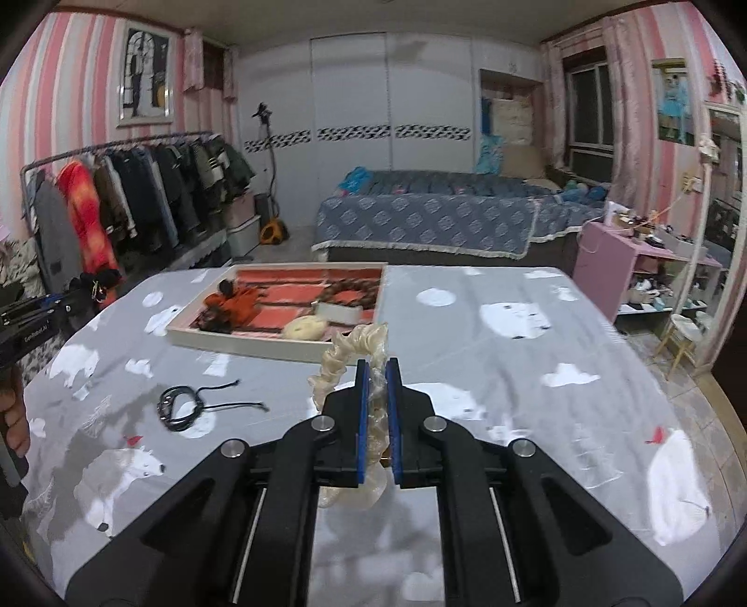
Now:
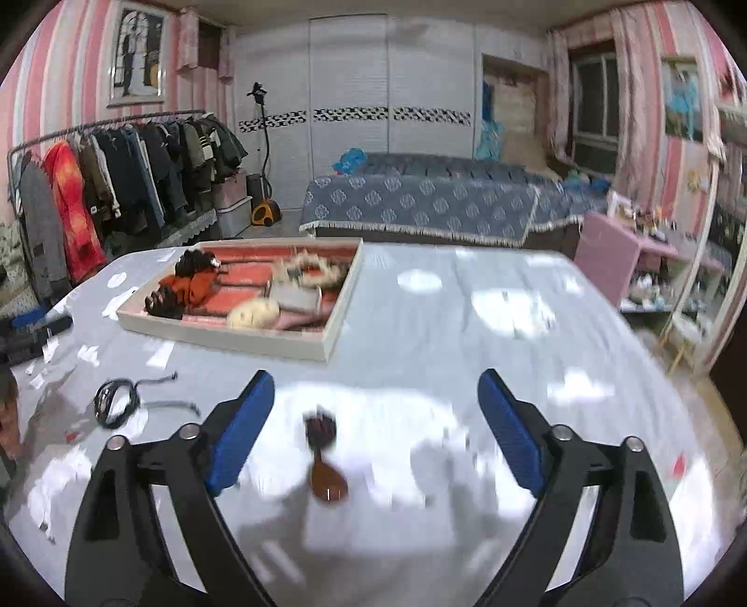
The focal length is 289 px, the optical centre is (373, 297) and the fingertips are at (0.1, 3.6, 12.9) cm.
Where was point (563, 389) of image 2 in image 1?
[556, 379]
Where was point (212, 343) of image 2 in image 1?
[268, 354]
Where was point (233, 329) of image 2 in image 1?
[291, 341]
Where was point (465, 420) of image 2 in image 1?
[481, 402]
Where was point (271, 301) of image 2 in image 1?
[319, 318]
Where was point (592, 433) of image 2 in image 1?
[580, 410]
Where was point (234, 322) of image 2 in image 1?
[289, 336]
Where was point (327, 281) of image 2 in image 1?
[362, 299]
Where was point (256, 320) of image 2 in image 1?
[310, 334]
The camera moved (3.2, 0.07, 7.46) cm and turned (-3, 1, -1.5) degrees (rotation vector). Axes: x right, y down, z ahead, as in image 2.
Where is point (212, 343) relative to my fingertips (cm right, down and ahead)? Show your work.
Match in image 1: (268, 354)
Lens distortion: too large to triangulate
Depth ~ 27.8 cm
Right of the camera ~ -17.6 cm
Down from the camera ~ 5.1 cm
Offset = (right, down, depth) - fingertips = (-17.6, 5.1, 27.8) - (0.1, 3.6, 12.9) = (-17.7, 1.5, 14.9) cm
Would closing now pinch that exact spot? no
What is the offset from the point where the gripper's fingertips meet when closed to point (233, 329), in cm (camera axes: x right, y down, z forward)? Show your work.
Match in image 1: (291, 341)
Lens distortion: too large to triangulate
Depth ~ 26.1 cm
Right of the camera ~ -13.8 cm
Down from the camera ~ 3.2 cm
Offset = (right, down, depth) - fingertips = (-13.8, 3.2, 26.1) - (0.1, 3.6, 12.9) = (-13.9, -0.4, 13.2) cm
Would closing now pinch that exact spot? no
